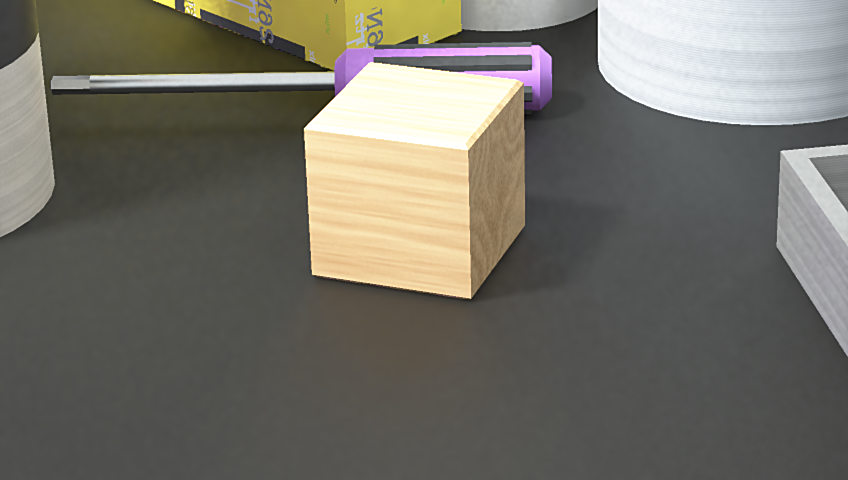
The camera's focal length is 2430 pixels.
the block at (416,179) depth (from camera) - 52.0 centimeters
the point at (54,54) depth (from camera) - 66.2 centimeters
the point at (611,312) depth (from camera) - 52.3 centimeters
the point at (395,135) depth (from camera) - 51.8 centimeters
the point at (733,47) depth (from camera) - 60.0 centimeters
the point at (417,35) depth (from camera) - 65.5 centimeters
the point at (120,233) depth estimate - 56.3 centimeters
